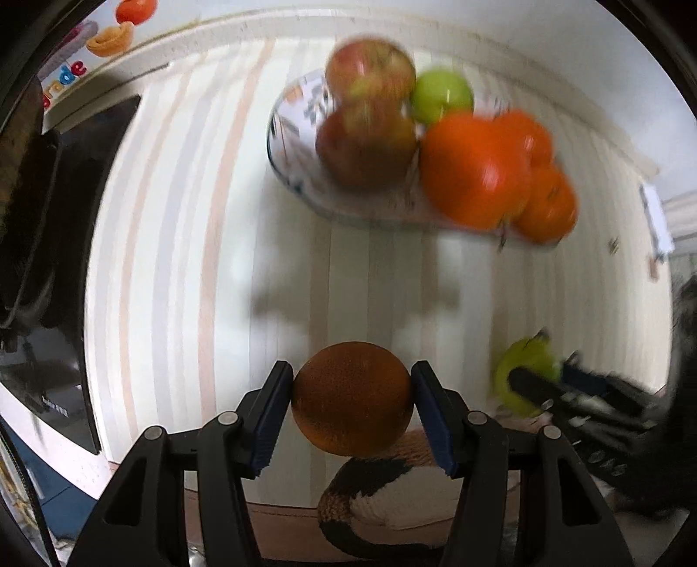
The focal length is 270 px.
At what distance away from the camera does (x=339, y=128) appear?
12.9cm

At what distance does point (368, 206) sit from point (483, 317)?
122 millimetres

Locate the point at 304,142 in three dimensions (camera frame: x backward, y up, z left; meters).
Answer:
(-0.176, 0.115, 0.034)

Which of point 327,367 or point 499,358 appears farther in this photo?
point 499,358

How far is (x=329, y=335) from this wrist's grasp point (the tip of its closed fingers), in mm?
52

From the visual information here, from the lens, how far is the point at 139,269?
167 mm

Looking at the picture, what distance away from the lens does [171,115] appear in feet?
0.582

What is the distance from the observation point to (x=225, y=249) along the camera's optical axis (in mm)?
177

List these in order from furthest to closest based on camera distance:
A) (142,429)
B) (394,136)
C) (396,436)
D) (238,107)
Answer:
(238,107) → (142,429) → (394,136) → (396,436)

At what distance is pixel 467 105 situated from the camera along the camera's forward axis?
15.0cm

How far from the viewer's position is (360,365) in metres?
0.104

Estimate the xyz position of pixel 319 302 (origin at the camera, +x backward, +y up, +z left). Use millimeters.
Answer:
(-181, -5, 21)

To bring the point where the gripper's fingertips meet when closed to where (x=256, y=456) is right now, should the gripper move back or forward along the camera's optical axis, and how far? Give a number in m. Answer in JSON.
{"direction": "back", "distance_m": 0.066}

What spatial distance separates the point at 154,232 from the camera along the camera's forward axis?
171mm

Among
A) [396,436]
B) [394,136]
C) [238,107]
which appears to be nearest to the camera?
[396,436]

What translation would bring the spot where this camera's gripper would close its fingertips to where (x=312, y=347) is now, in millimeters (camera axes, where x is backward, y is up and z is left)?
(-48, 0, 25)

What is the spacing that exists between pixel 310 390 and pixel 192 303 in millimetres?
126

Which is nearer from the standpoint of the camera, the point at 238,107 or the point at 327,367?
the point at 327,367

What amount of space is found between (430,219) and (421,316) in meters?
0.069

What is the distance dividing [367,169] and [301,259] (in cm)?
7.6

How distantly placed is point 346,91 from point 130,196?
0.671ft

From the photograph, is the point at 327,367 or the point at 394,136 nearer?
the point at 327,367

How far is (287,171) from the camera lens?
0.519 feet

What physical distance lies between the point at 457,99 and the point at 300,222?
0.151m

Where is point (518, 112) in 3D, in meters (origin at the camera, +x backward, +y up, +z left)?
(-0.157, 0.159, -0.146)

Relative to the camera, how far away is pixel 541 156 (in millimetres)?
156

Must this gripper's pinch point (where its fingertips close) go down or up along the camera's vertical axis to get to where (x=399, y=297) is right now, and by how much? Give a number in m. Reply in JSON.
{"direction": "up", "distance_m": 0.034}
